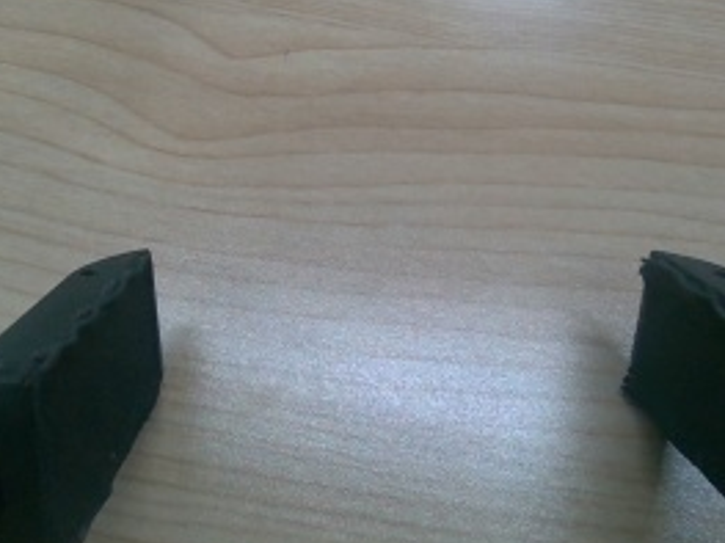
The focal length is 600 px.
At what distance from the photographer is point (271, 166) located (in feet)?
0.400

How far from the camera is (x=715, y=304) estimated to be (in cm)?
7.3

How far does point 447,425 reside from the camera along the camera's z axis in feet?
0.328

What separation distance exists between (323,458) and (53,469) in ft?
0.146

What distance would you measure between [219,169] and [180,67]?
0.102 ft

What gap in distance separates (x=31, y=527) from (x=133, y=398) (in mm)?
21

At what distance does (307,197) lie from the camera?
4.69 inches

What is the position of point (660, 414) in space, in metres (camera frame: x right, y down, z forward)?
(0.045, 0.021, 0.092)

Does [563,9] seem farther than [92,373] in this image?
Yes

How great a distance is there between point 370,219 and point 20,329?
67 mm

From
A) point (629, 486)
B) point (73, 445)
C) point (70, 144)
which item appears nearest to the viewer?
point (73, 445)

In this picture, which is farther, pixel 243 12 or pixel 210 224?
pixel 243 12

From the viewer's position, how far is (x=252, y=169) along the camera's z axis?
0.399ft

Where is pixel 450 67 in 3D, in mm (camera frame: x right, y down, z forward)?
(20, -47, 136)

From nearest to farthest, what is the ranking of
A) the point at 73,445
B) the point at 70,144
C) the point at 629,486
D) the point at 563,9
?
the point at 73,445 < the point at 629,486 < the point at 70,144 < the point at 563,9

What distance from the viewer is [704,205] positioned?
4.75 inches

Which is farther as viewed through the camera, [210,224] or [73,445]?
[210,224]

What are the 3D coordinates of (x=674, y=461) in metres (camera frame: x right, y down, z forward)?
(0.050, 0.030, 0.098)

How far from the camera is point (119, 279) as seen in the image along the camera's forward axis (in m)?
0.077

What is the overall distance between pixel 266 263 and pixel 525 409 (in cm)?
5.2

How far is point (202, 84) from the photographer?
13.2 centimetres

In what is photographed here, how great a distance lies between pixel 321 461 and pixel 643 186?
0.274 feet

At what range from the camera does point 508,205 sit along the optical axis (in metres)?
0.119
